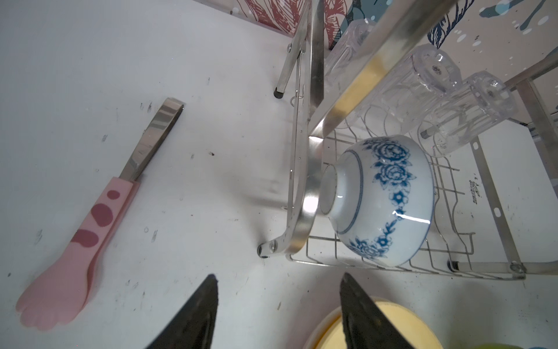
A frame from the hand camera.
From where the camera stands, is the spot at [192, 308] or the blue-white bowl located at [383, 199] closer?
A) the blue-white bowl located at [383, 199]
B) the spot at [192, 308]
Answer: B) the spot at [192, 308]
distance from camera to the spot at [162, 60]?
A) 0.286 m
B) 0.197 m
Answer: A) 0.286 m
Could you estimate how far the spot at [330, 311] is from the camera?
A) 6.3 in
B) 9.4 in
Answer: B) 9.4 in
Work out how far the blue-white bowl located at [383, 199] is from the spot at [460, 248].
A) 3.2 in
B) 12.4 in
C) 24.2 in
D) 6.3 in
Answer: B) 12.4 in
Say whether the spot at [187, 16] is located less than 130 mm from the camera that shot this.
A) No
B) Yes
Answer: A) No
